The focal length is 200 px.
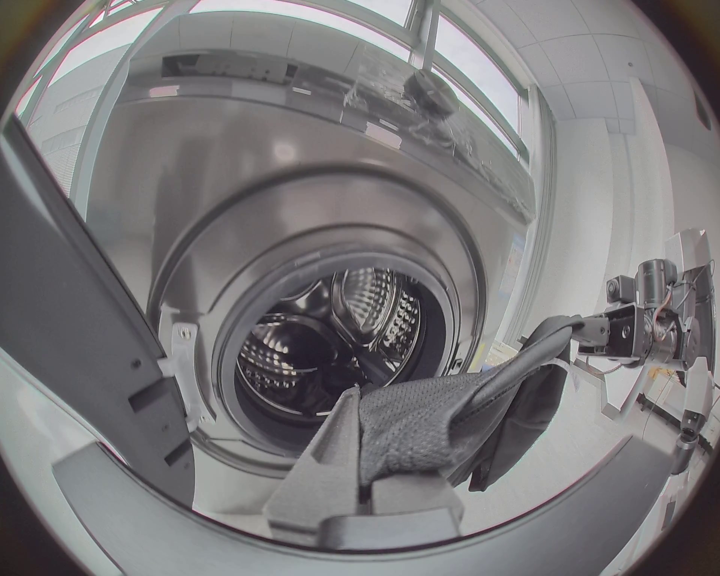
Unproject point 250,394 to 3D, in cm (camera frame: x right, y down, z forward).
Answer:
(-15.9, 15.5, 23.9)

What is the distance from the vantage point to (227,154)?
0.11 meters

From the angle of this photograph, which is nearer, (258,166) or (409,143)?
(258,166)

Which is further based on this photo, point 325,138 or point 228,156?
point 325,138

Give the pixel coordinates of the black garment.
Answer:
(428, 421)

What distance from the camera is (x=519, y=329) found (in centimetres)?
166.0

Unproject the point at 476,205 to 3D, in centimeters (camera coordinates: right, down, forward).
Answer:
(14.8, -10.5, 21.3)

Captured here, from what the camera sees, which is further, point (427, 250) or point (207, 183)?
point (427, 250)

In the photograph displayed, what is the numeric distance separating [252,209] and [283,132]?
2.54 inches

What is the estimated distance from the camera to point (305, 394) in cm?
36.5

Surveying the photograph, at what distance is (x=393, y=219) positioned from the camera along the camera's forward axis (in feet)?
0.61

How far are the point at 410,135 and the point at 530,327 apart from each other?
8.219 ft

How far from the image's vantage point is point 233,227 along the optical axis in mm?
133

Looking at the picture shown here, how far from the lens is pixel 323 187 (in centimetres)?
14.9

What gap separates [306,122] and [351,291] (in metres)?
0.43

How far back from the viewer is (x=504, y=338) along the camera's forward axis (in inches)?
62.46

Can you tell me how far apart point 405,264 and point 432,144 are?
12.9 cm

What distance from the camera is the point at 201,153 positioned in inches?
3.93
